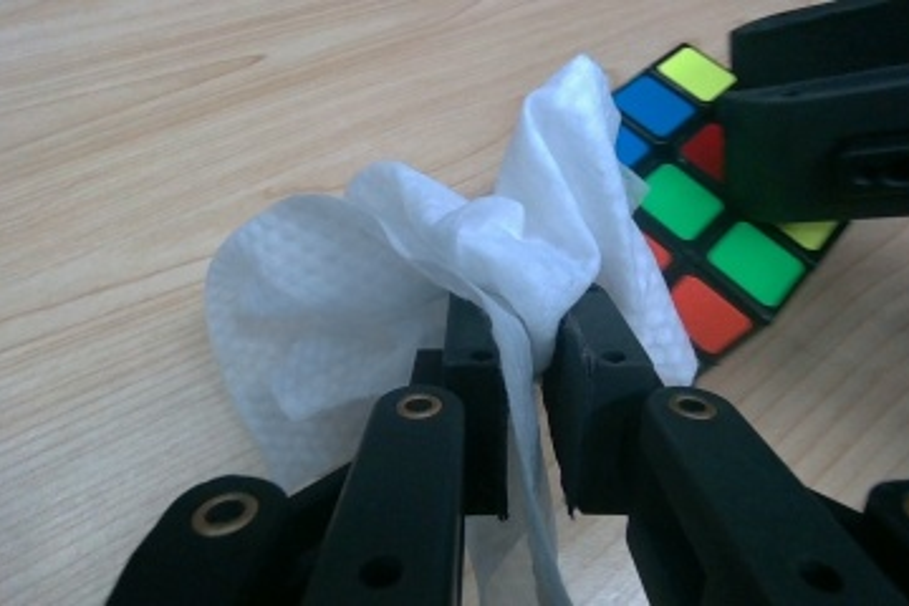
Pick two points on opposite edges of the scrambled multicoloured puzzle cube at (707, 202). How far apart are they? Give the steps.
Physical span ~ 5.7 cm
Edges: (623, 85), (781, 304)
Apparent span = sqrt((781 - 623)**2 + (304 - 85)**2) = 270 px
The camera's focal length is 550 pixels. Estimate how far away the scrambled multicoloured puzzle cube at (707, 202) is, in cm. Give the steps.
Distance = focal length * physical span / apparent span = 550 * 5.7 / 270 = 11.6 cm
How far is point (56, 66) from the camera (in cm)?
17.4
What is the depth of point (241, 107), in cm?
17.7
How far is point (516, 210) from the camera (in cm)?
8.4
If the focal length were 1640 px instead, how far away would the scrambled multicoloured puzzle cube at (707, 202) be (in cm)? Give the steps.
Distance = focal length * physical span / apparent span = 1640 * 5.7 / 270 = 34.6 cm
